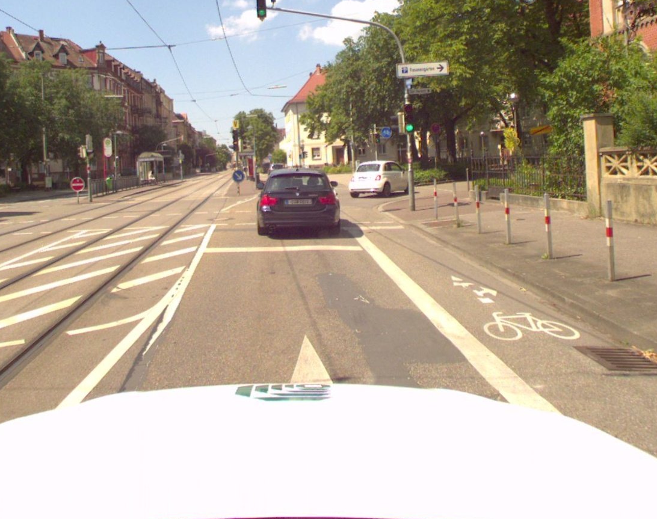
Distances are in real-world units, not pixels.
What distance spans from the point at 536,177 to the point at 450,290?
32.1ft

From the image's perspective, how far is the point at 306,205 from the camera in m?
11.4

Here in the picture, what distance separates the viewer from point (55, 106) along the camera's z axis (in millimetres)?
50429

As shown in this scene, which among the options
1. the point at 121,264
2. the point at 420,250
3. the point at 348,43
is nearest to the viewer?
the point at 121,264

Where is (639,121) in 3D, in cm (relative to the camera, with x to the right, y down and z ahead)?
(533, -241, 1041)

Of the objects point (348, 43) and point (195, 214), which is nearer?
point (195, 214)

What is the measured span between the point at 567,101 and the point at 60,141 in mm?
53571

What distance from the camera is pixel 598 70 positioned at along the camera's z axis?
12.5 m

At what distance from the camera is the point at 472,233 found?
11.2m

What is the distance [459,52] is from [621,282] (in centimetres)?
1816

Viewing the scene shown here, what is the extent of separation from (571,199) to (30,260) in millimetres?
11057

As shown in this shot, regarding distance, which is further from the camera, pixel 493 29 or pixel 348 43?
pixel 348 43

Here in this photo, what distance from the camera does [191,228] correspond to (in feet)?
45.8

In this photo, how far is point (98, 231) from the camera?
14090 millimetres

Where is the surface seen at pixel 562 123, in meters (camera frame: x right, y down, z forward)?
(5.34, -3.15, 13.70)

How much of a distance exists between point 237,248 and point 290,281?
10.2 feet

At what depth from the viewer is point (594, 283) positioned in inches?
269

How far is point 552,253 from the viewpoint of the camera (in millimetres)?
8737

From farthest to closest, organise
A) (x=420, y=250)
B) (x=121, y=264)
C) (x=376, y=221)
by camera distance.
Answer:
(x=376, y=221) → (x=420, y=250) → (x=121, y=264)

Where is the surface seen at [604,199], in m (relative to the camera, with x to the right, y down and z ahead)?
(5.38, -1.24, 12.02)

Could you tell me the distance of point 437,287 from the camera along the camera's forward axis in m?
7.34

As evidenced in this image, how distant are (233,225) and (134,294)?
763 cm
